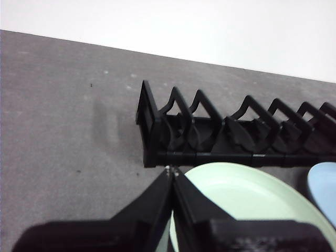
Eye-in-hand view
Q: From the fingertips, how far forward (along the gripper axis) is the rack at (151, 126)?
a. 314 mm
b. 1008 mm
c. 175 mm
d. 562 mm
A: c.
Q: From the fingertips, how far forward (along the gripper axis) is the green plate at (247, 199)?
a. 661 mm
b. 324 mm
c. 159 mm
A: c.
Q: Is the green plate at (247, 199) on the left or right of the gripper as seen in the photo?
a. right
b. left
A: a.
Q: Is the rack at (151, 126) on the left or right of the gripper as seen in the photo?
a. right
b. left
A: b.
